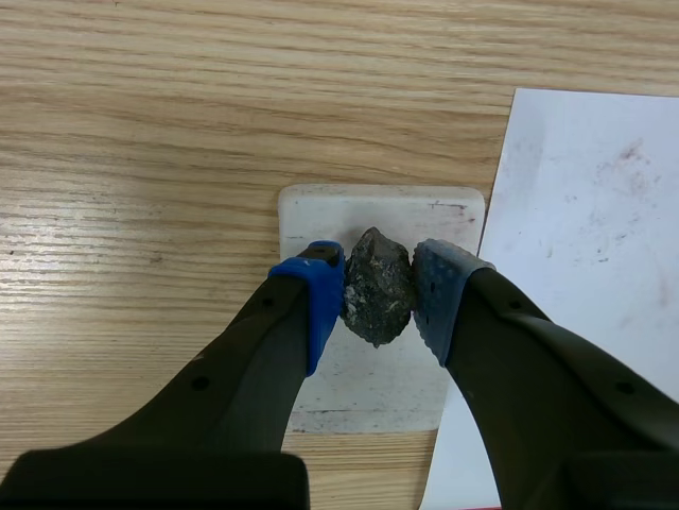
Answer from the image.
**How far away from the viewer does the dark mineral at x=372, y=279 sit? Answer in millimeters. Just the number.**
127

**Looking at this photo, is the spot at pixel x=572, y=78 or the spot at pixel x=362, y=362 farther from where the picture was taken?**
spot at pixel x=362, y=362

**Give me the depth of the spot at pixel x=551, y=442. Answer in millimeters. Just the number.**
81

**Which is nearest the camera out of the spot at pixel x=517, y=390 and the spot at pixel x=424, y=108?**
spot at pixel x=517, y=390

**At what distance from the camera does the spot at pixel x=604, y=22 appear? Answer in millimeters. Just the number.**
110

**Can you tell how far the spot at pixel x=464, y=370 is from the camera? Answer in millimeters. Just the number.**
115

**Work out how far the dark mineral at x=372, y=279 is from the spot at pixel x=362, y=362. Answer in millimeters. Just the number.**
36

